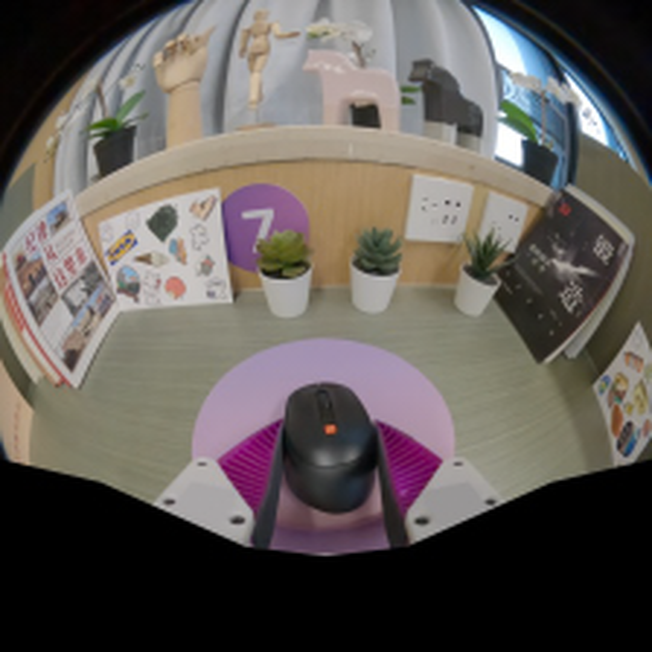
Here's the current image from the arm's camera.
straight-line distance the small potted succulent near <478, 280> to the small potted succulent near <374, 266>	155 mm
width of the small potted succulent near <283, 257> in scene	56 mm
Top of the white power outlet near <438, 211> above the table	157 mm
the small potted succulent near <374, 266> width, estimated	55 mm
